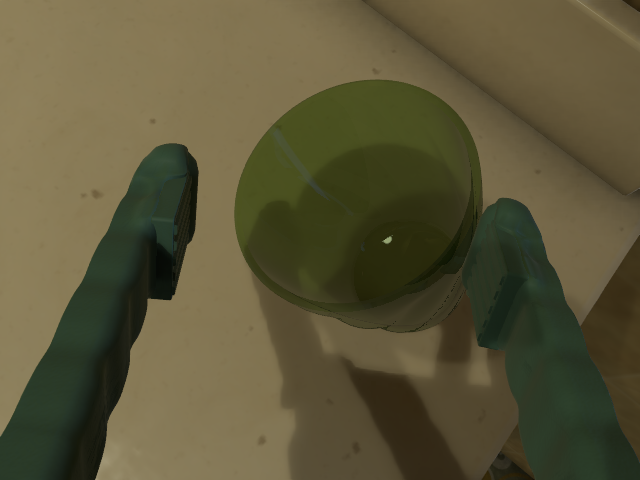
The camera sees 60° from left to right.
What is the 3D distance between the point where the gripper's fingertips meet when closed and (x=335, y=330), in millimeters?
105

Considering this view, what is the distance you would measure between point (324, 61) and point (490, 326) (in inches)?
8.29

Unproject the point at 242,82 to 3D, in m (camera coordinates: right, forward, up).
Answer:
(-0.042, 0.305, 0.086)

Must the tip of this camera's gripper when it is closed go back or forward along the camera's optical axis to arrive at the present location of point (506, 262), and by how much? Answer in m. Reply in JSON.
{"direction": "back", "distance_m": 0.032}

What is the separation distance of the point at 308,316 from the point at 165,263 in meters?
0.136

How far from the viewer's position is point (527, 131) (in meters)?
0.314

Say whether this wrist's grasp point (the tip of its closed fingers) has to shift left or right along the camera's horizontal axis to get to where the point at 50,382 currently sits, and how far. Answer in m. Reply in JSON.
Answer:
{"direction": "left", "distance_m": 0.048}

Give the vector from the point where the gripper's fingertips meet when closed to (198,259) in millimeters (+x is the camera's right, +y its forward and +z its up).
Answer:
(-64, 96, -16)

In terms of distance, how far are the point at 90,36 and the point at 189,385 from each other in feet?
0.639

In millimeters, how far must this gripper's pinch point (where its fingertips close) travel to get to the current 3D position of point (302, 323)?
104

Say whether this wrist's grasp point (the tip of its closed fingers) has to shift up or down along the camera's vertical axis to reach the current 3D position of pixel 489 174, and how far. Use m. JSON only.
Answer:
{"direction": "up", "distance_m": 0.030}

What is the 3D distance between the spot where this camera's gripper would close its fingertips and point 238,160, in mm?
128

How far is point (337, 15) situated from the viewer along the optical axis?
32.4cm

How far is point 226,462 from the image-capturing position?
0.247 m

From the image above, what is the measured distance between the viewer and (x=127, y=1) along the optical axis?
1.025 feet

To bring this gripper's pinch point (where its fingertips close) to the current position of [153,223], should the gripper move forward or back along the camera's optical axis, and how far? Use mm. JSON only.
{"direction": "back", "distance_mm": 41}

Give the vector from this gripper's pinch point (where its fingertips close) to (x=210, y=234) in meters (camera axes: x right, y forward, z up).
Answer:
(-0.059, 0.100, -0.003)

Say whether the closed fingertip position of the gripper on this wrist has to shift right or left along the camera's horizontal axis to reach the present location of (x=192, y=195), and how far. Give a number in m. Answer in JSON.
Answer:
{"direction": "left", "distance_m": 0.043}

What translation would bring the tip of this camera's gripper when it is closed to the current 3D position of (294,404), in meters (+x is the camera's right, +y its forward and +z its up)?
(-0.017, 0.080, -0.082)

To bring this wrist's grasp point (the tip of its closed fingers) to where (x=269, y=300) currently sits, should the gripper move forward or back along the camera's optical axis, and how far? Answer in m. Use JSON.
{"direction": "forward", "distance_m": 0.094}
